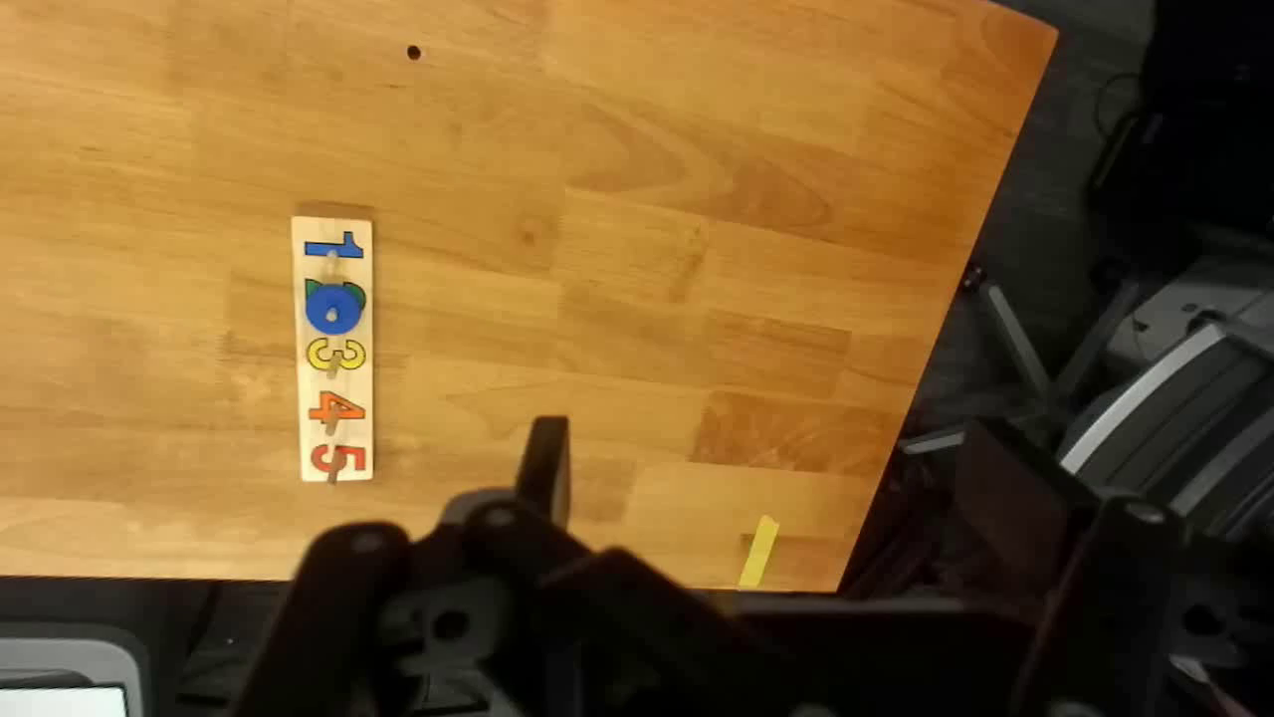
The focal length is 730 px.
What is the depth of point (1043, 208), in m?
1.656
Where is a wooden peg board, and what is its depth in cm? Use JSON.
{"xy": [329, 240], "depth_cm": 53.1}
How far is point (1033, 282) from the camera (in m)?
1.717
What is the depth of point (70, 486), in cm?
55.2
